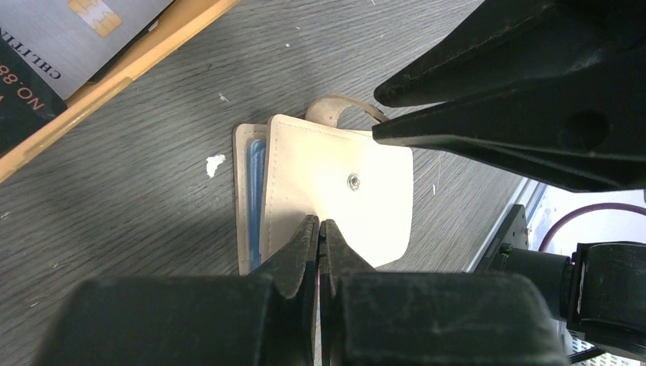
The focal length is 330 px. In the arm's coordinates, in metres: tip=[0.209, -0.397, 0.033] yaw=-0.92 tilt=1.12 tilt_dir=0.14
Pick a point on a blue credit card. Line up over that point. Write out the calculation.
Blue credit card: pixel (257, 152)
Going straight down, the gripper lands at: (293, 222)
Gap right in the picture ≈ -0.025 m
Gap up in the picture ≈ 0.032 m
Picture right, in the arm's axes = (cos(yaw), sin(yaw)) = (cos(-0.92), sin(-0.92)) = (0.606, -0.796)
Picture up, in the arm's axes = (-sin(yaw), cos(yaw)) = (0.796, 0.606)
Move = gap right * picture right + gap up * picture up = -0.025 * (0.606, -0.796) + 0.032 * (0.796, 0.606) = (0.010, 0.039) m
New position = tip + move = (0.209, -0.397) + (0.010, 0.039) = (0.219, -0.358) m
Length of the move = sqrt(0.010^2 + 0.039^2) = 0.040 m
Already lined up (within 0.02 m)? 0.040 >= 0.02, so no
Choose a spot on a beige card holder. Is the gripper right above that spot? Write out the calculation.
Beige card holder: pixel (337, 175)
Going straight down, the gripper lands at: (293, 222)
Gap right in the picture ≈ 0.016 m
Gap up in the picture ≈ 0.023 m
Picture right, in the arm's axes = (cos(yaw), sin(yaw)) = (cos(-0.92), sin(-0.92)) = (0.606, -0.796)
Picture up, in the arm's axes = (-sin(yaw), cos(yaw)) = (0.796, 0.606)
Move = gap right * picture right + gap up * picture up = 0.016 * (0.606, -0.796) + 0.023 * (0.796, 0.606) = (0.028, 0.001) m
New position = tip + move = (0.209, -0.397) + (0.028, 0.001) = (0.237, -0.396) m
Length of the move = sqrt(0.028^2 + 0.001^2) = 0.028 m
Lined up (within 0.02 m)? 0.028 >= 0.02, so no
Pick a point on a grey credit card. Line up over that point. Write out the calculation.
Grey credit card: pixel (65, 34)
Going straight down, the gripper lands at: (293, 222)
Gap right in the picture ≈ -0.091 m
Gap up in the picture ≈ 0.058 m
Picture right, in the arm's axes = (cos(yaw), sin(yaw)) = (cos(-0.92), sin(-0.92)) = (0.606, -0.796)
Picture up, in the arm's axes = (-sin(yaw), cos(yaw)) = (0.796, 0.606)
Move = gap right * picture right + gap up * picture up = -0.091 * (0.606, -0.796) + 0.058 * (0.796, 0.606) = (-0.009, 0.108) m
New position = tip + move = (0.209, -0.397) + (-0.009, 0.108) = (0.200, -0.289) m
Length of the move = sqrt((-0.009)^2 + 0.108^2) = 0.108 m
Already lined up (within 0.02 m)? 0.108 >= 0.02, so no
